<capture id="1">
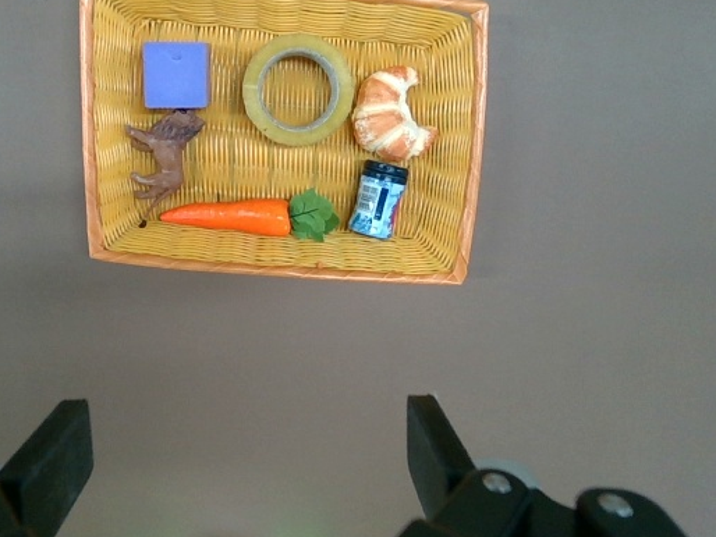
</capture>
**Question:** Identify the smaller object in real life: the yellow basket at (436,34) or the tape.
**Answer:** The tape.

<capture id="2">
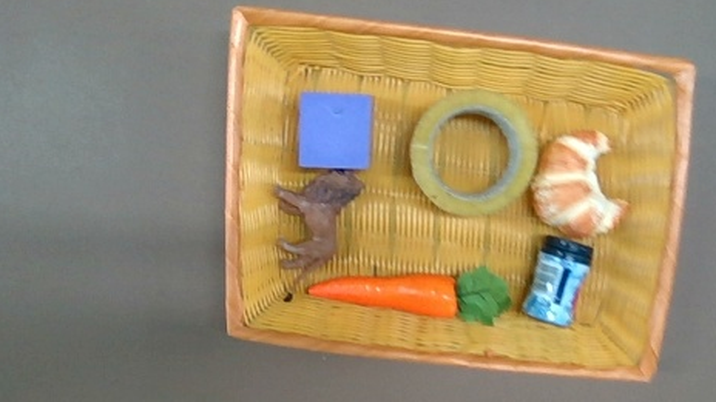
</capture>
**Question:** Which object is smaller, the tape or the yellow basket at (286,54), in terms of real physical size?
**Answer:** The tape.

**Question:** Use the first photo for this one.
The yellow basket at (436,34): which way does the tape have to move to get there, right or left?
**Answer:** Right.

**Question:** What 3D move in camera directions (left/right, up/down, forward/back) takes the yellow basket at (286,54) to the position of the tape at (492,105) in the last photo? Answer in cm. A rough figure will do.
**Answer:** Right by 18 cm, down by 4 cm and forward by 1 cm.

